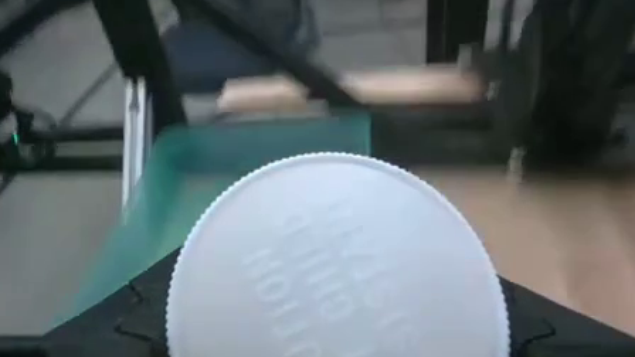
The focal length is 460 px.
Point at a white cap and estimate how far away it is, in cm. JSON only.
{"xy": [338, 306], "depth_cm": 6.0}
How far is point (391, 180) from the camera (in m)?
0.07
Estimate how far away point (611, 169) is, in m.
0.36
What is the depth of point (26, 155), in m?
0.53
